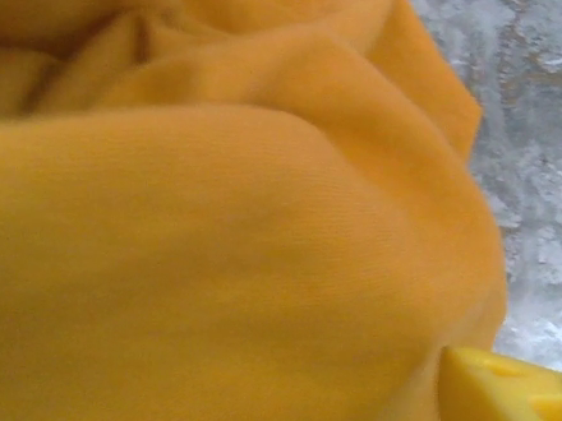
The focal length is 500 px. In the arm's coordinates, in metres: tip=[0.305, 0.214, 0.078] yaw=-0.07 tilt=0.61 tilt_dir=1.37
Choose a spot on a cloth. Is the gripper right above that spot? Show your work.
Cloth: at (190, 234)
Spot straight below the gripper: (298, 375)
Gap right in the image ~ -0.018 m
Gap up in the image ~ 0.025 m
Image right, in the arm's axes = (cos(yaw), sin(yaw)) = (cos(-0.07), sin(-0.07)) = (0.998, -0.070)
Image up, in the arm's axes = (-sin(yaw), cos(yaw)) = (0.070, 0.998)
Move = gap right * image right + gap up * image up = -0.018 * (0.998, -0.070) + 0.025 * (0.070, 0.998) = (-0.016, 0.026) m
Target = tip + move = (0.305, 0.214) + (-0.016, 0.026) = (0.289, 0.240) m
Length of the move = sqrt((-0.016)**2 + 0.026**2) = 0.031 m
Lined up (within 0.02 m)? 0.031 >= 0.02, so no
